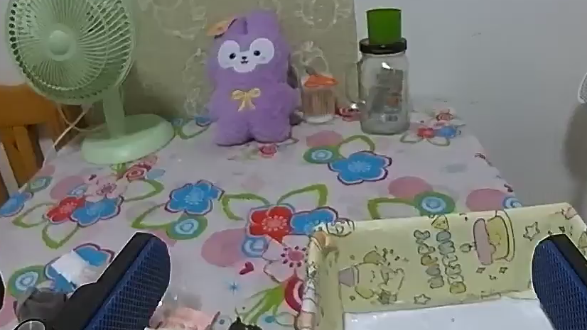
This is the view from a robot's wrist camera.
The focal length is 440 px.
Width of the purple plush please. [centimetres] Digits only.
12.5
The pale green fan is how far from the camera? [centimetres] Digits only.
50.0
